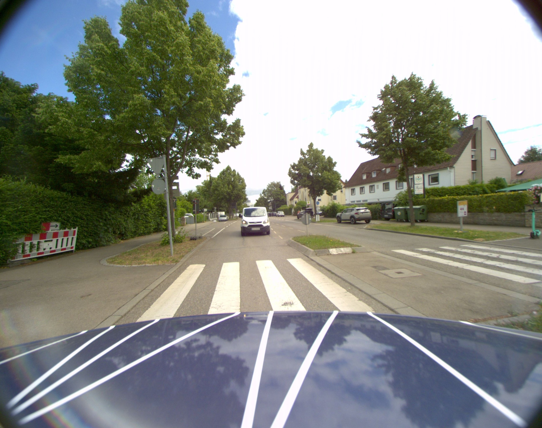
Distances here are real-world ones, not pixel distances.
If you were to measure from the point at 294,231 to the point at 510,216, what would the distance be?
12.9 metres

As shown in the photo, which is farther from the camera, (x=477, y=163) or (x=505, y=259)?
(x=477, y=163)

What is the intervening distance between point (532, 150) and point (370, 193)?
42.6 metres

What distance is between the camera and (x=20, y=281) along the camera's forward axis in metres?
5.03

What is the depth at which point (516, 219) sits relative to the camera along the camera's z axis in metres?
11.0

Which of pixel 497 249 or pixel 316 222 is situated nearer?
pixel 497 249

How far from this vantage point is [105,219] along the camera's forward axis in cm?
976

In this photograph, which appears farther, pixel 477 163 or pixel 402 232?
pixel 477 163

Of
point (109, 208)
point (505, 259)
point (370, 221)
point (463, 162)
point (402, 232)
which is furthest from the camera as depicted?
point (463, 162)

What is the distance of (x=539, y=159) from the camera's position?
42765 millimetres

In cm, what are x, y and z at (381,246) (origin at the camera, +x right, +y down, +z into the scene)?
(473, 129, 824)

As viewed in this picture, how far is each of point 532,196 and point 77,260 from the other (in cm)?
2242

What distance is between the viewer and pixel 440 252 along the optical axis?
6.77 meters

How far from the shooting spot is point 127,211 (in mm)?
11961

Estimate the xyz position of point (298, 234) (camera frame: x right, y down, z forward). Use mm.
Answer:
(1818, 1244, 13211)

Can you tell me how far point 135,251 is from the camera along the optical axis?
8466 mm

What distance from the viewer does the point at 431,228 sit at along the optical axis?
39.8 ft

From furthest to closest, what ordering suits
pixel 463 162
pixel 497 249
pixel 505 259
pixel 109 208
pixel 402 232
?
pixel 463 162, pixel 402 232, pixel 109 208, pixel 497 249, pixel 505 259

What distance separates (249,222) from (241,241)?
5.93ft

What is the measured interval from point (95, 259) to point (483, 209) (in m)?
21.5

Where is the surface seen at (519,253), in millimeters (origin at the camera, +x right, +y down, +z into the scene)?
(8144, 1225, 6263)

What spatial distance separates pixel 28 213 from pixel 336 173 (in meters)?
27.1

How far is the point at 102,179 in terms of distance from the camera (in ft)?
30.6
